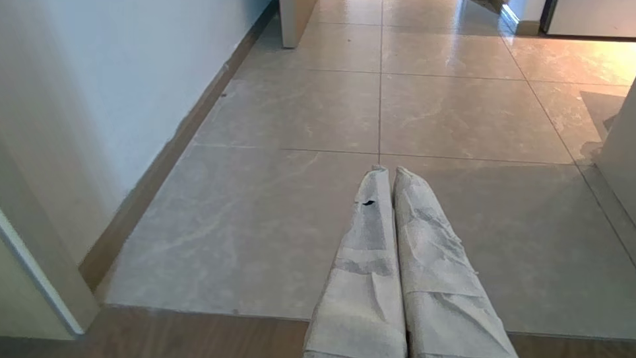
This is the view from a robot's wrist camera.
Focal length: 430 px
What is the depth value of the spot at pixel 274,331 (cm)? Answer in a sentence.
The z-distance from the camera to the spot at pixel 274,331 is 85.2 cm.
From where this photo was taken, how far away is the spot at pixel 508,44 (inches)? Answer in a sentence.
Seen from the camera, the spot at pixel 508,44 lies at a depth of 84.3 in.
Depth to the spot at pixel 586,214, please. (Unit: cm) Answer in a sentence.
The distance between the lens and the spot at pixel 586,214 is 111.1 cm.
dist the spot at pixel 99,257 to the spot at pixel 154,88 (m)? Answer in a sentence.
Measured in 3D, the distance from the spot at pixel 99,257 to the spot at pixel 154,88 is 0.491 m.
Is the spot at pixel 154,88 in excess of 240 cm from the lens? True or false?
false
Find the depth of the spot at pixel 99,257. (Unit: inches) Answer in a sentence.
From the lens, the spot at pixel 99,257 is about 38.9 in away.
